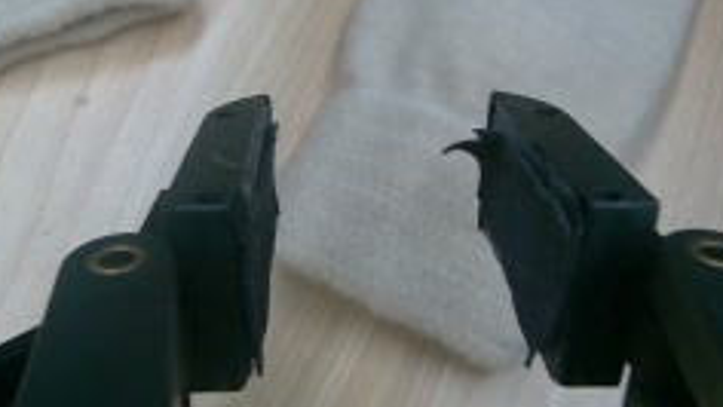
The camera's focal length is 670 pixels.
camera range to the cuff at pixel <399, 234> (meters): 0.161
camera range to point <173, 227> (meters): 0.078
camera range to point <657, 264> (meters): 0.077
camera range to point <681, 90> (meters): 0.206
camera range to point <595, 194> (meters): 0.078
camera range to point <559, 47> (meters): 0.179
